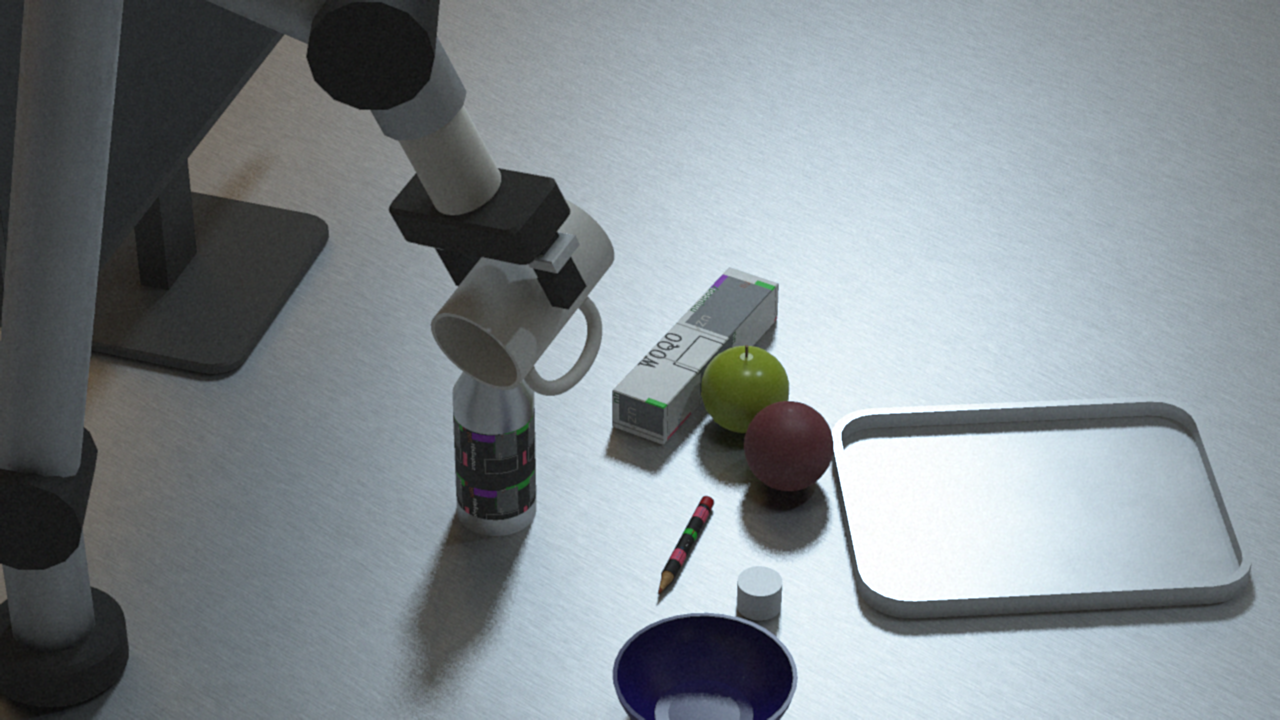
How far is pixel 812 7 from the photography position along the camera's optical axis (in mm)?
2880

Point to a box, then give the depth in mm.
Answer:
[689, 353], 2397 mm

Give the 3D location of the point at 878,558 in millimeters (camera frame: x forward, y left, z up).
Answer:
(2257, -172, -144)

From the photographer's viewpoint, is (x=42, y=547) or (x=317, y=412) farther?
(x=317, y=412)

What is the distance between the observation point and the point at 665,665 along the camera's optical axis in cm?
214.9

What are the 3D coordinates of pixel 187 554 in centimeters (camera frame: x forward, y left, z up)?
(226.1, 32.8, -14.1)

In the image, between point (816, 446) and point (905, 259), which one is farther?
point (905, 259)

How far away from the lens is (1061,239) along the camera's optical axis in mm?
2584

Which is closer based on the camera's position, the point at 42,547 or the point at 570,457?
the point at 42,547

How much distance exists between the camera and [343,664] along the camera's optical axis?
216.9 cm

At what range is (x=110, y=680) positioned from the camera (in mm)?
2142

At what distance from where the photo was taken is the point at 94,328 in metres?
2.462

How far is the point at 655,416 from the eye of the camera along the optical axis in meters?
2.352

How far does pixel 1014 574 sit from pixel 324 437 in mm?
533

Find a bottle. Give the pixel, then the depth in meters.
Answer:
(494, 456), 2.234 meters

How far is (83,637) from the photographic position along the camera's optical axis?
2.133 m

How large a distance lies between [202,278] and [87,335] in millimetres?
534

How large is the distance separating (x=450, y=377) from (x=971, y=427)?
0.405m

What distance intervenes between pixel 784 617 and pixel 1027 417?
295 millimetres
